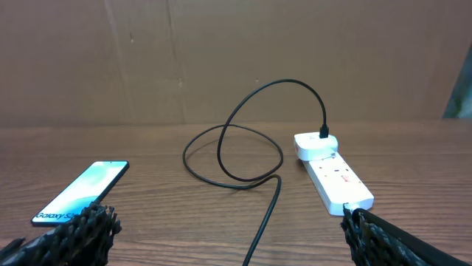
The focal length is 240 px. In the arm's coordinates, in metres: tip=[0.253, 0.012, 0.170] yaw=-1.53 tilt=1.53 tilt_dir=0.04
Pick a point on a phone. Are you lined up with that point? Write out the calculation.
Phone: at (77, 193)
Going straight down, the gripper lands: below the picture
Error right in the picture ≈ -0.266 m
Error up in the picture ≈ 0.230 m
Picture right, in the arm's axes = (cos(yaw), sin(yaw)) = (cos(-1.53), sin(-1.53)) = (0.041, -0.999)
Picture up, in the arm's axes = (-sin(yaw), cos(yaw)) = (0.999, 0.041)
Move = error right * picture right + error up * picture up = -0.266 * (0.041, -0.999) + 0.230 * (0.999, 0.041) = (0.219, 0.275) m
Target = tip + move = (0.253, 0.012) + (0.219, 0.275) = (0.472, 0.287) m
Distance to move = sqrt(0.219^2 + 0.275^2) = 0.352 m
Lined up (within 0.02 m)? 0.352 >= 0.02, so no
